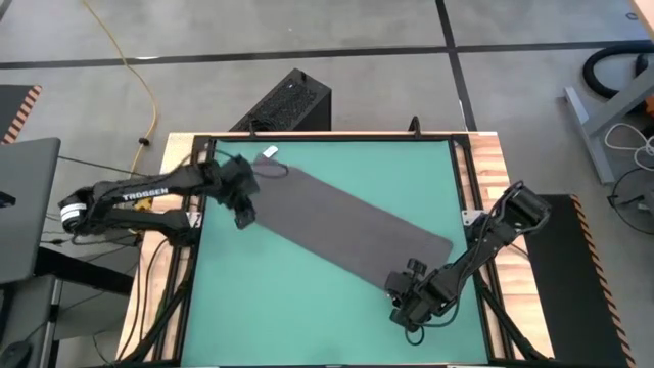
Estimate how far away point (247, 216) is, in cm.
88.0
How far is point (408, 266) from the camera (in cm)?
90.9
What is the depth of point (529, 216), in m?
0.66
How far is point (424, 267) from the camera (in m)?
0.92
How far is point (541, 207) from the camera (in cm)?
64.8
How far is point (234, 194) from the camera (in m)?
0.89
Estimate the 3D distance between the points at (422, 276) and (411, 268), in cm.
4.1
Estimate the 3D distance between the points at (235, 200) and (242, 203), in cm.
3.7
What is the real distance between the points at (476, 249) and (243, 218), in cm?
57.8
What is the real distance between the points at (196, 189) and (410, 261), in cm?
59.7
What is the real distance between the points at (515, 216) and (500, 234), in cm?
8.4
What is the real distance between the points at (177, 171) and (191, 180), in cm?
4.2
